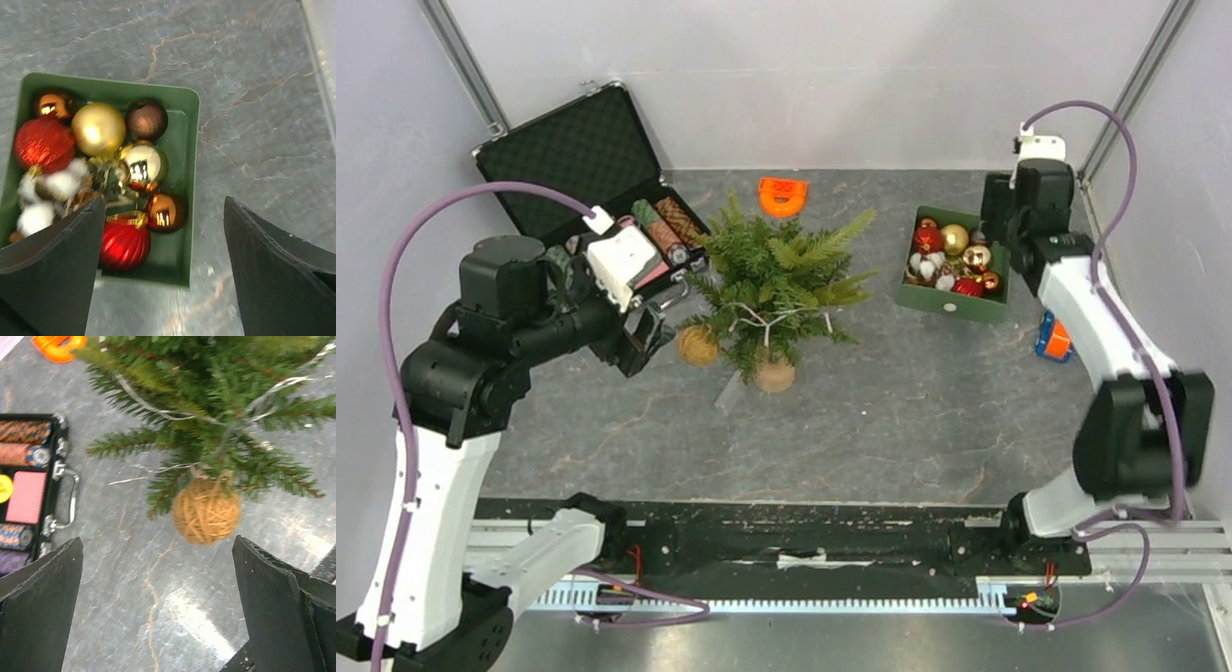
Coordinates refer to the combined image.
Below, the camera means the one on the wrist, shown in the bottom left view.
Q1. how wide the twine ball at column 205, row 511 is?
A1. 5.3 cm

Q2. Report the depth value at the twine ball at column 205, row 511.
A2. 22.2 cm

